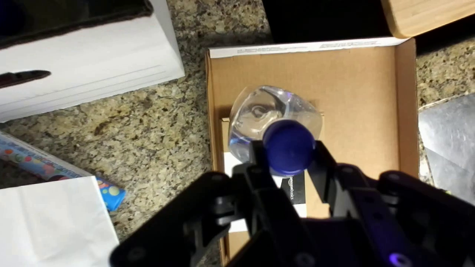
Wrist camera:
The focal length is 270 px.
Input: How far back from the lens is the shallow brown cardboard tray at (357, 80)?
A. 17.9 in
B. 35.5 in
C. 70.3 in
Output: A
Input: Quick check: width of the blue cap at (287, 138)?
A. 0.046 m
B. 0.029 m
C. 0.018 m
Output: B
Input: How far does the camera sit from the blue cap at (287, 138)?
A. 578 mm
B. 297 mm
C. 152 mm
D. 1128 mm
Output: C
